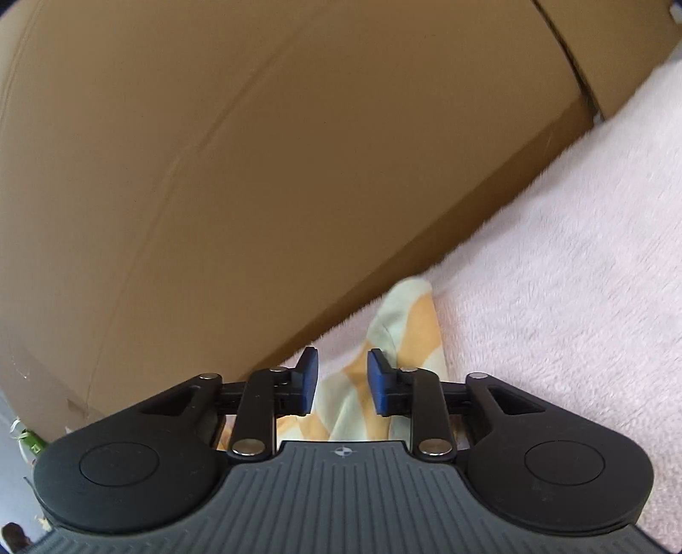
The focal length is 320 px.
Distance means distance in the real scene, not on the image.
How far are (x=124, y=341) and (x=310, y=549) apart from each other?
0.234 m

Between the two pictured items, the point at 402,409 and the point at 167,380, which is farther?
the point at 167,380

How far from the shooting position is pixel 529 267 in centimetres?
12.8

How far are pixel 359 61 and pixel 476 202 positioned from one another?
0.319ft

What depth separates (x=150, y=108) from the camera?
11.5cm

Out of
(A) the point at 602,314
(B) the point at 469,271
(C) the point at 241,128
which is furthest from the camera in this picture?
(B) the point at 469,271

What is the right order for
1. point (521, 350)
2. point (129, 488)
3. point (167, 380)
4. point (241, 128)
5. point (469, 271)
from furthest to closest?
point (167, 380) > point (469, 271) > point (241, 128) > point (521, 350) > point (129, 488)

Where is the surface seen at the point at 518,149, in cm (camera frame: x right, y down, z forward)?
(9.3, -7.3, 14.3)

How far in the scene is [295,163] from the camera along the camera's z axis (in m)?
0.141

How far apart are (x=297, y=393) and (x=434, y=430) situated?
4.5 centimetres

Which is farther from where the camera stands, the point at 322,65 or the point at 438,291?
the point at 438,291

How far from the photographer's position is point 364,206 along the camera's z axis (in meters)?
0.158

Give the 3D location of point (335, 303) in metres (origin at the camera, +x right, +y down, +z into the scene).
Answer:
(-0.008, 0.013, 0.192)

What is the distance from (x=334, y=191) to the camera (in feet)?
0.497

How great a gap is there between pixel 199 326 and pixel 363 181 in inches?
5.50

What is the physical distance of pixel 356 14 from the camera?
10.2cm

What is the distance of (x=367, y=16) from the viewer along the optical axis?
0.337 ft

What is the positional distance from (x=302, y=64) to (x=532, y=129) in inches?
4.88

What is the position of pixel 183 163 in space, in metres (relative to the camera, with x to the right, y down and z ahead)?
(-0.082, -0.060, 0.134)

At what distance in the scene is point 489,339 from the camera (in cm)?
12.3

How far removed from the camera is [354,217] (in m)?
0.161

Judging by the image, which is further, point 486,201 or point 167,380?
point 167,380

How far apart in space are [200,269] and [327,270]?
7.4 cm
